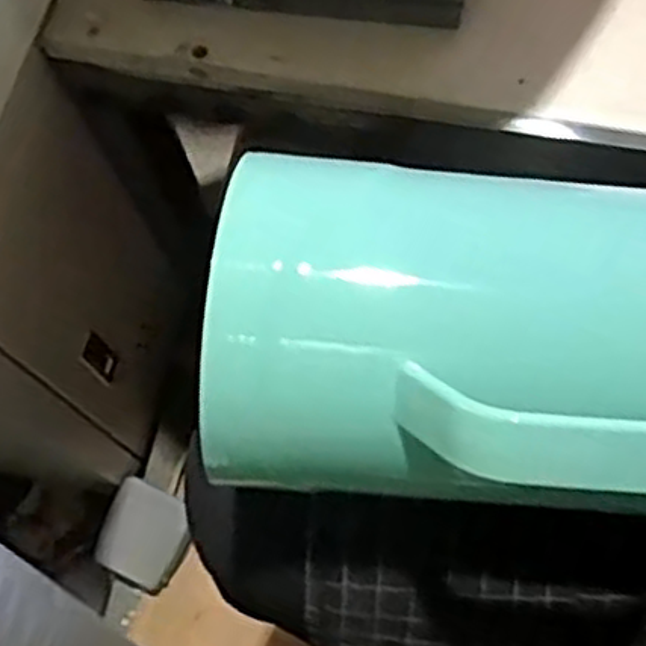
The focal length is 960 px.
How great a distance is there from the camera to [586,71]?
555 mm

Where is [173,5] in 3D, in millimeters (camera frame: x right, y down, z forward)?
(-92, -195, 575)

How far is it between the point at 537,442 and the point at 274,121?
375 mm

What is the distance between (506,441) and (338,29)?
347 millimetres

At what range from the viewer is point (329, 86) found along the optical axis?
561 mm

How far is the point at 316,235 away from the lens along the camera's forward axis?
373mm

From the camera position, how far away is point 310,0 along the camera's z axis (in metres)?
0.561

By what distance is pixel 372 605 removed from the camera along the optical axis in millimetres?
439

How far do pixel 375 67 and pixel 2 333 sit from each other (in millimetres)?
404

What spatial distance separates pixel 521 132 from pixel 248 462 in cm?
28.6

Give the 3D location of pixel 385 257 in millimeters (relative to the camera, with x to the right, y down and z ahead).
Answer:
(24, -26, 371)

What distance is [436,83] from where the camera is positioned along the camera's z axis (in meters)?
0.552

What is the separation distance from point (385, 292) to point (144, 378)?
564 mm

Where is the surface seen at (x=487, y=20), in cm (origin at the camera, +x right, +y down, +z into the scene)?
(10.0, -18.2, 55.5)

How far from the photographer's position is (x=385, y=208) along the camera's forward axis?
378 mm

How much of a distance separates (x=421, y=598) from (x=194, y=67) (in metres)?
0.326

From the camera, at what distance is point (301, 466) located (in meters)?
0.365

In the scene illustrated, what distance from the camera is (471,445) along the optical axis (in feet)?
0.989
